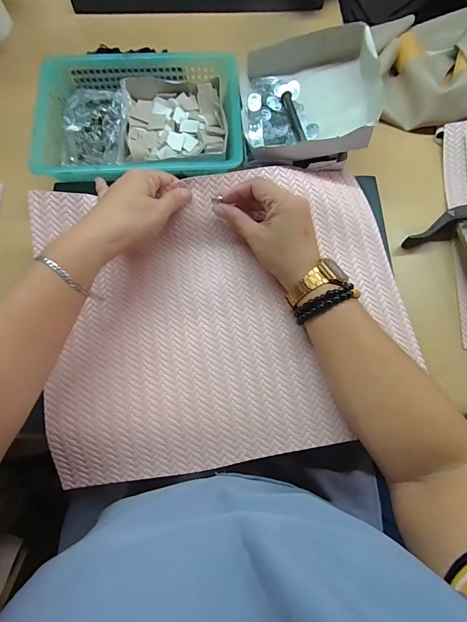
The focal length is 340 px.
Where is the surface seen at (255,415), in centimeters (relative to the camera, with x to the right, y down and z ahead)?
(2.2, 10.6, 34.0)

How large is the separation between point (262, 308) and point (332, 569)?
0.793 feet

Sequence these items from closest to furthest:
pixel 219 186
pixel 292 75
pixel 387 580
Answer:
pixel 387 580, pixel 219 186, pixel 292 75

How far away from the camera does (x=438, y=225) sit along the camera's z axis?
0.40m

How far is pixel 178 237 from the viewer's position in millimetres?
386

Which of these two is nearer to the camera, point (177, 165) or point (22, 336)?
point (22, 336)

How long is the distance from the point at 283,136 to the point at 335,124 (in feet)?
0.21

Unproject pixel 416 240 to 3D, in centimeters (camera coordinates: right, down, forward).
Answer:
(22.1, -8.5, 40.5)

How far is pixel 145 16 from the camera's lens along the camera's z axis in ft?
1.71

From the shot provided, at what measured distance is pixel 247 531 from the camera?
20.1cm

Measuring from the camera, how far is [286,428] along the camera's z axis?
33.7cm

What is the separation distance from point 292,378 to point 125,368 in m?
0.18

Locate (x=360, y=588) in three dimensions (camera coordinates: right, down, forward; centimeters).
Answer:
(6.2, 13.5, 16.3)

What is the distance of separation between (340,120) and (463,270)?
23.3 cm

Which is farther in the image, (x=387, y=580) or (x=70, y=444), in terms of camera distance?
(x=70, y=444)

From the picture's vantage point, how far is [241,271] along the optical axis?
384mm

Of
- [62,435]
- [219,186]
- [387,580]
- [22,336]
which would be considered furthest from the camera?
[219,186]

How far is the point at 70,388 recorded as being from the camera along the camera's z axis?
343 millimetres

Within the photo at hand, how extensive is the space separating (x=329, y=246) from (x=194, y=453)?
0.27 meters

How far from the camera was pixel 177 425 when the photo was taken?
0.34 m

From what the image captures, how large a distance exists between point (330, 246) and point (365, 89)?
7.62 inches

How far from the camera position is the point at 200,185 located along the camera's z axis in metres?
0.37
